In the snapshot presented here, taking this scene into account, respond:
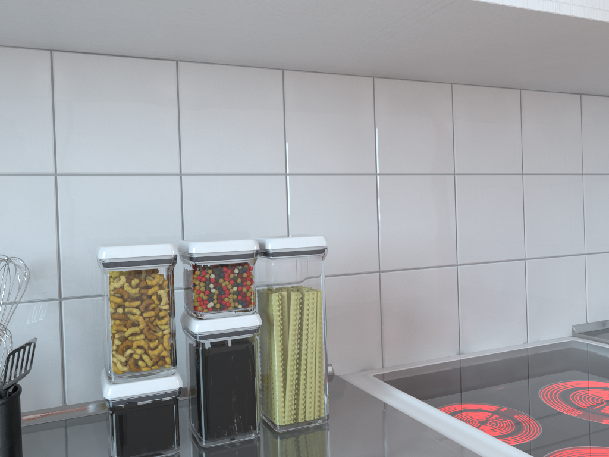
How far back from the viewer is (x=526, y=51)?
876mm

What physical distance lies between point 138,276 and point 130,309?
0.04 metres

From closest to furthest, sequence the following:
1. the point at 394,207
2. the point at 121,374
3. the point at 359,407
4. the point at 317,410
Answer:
the point at 121,374 < the point at 317,410 < the point at 359,407 < the point at 394,207

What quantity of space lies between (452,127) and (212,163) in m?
0.51

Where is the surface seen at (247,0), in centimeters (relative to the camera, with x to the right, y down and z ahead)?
(-5, -27, 63)

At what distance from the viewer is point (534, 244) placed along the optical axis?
3.82 ft

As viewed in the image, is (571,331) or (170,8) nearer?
(170,8)

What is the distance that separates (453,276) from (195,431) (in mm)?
623

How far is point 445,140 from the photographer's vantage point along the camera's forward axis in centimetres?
107

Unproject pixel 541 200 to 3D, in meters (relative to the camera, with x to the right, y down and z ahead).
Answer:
(0.56, -0.05, 1.17)

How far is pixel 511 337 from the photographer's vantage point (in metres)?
1.14

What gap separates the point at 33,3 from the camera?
2.03 ft

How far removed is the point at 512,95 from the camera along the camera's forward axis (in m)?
1.14

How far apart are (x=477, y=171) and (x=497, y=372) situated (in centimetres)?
41

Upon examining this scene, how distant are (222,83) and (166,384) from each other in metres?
0.50

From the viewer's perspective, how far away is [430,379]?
2.98ft

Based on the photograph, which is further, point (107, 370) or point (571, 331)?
point (571, 331)

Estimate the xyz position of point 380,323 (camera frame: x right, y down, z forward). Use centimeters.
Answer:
(18, 19, 101)

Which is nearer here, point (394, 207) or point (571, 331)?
point (394, 207)

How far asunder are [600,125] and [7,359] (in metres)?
1.30

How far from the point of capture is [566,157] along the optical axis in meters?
1.20

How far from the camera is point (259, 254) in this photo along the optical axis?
727 millimetres

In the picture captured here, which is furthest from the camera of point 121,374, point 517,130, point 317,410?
point 517,130
